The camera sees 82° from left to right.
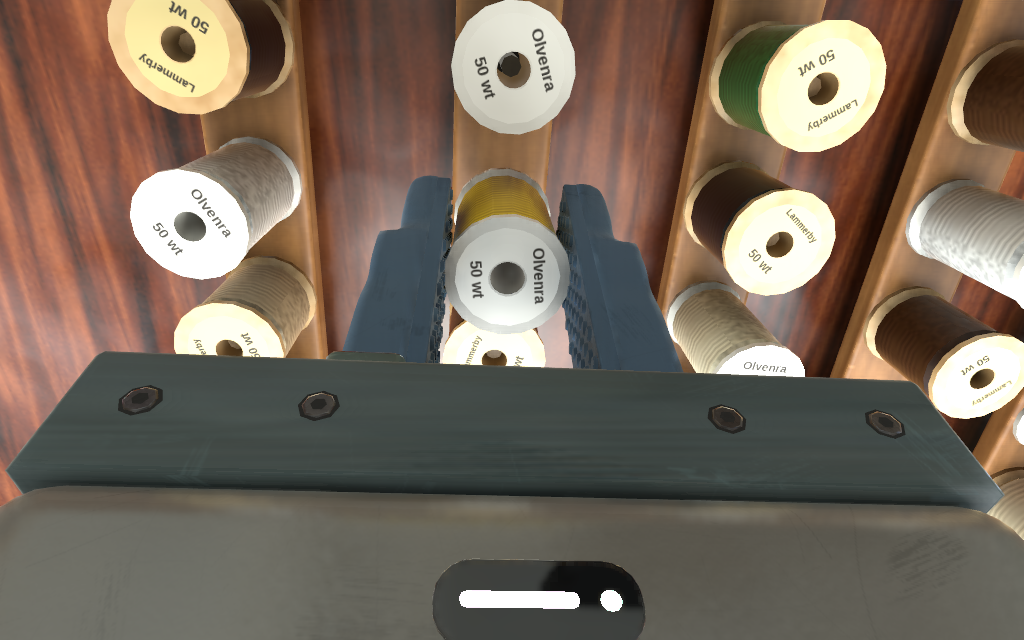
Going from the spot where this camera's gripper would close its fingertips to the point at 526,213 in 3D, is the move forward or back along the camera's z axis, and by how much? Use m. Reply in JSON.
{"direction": "back", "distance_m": 0.024}

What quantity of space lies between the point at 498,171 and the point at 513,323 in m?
0.05

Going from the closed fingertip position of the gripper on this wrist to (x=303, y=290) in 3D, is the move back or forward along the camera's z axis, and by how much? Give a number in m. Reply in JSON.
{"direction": "forward", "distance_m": 0.045}

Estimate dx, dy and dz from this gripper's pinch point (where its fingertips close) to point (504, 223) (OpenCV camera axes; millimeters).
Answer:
(0, 8, -32)

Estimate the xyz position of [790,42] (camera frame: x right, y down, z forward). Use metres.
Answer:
(0.069, -0.069, 0.147)

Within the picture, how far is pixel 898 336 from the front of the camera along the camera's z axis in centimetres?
21.2

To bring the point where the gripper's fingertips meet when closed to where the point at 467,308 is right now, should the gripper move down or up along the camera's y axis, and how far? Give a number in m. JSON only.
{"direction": "down", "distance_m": 0.026}

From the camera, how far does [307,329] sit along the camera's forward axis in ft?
0.72

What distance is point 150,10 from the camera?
0.14m

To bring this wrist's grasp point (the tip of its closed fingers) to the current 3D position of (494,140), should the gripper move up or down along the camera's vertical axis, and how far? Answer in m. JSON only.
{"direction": "up", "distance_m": 0.030}

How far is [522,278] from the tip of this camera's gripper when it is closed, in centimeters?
3.0

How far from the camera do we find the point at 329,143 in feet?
0.72

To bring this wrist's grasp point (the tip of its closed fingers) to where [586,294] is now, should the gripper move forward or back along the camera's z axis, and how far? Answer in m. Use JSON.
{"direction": "back", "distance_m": 0.044}

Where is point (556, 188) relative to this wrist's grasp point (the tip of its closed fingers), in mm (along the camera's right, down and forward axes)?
(19, -22, 68)

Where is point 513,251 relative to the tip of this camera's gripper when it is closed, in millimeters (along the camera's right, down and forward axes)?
(2, 14, -30)

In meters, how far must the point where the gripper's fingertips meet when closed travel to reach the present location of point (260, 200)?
0.07

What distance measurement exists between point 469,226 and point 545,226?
0.02m

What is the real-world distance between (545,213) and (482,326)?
3.5cm

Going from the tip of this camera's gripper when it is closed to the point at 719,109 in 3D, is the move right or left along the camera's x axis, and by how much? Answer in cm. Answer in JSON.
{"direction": "right", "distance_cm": 6.8}

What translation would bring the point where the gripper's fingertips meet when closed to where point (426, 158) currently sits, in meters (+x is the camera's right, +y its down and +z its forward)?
(-0.030, -0.032, 0.061)
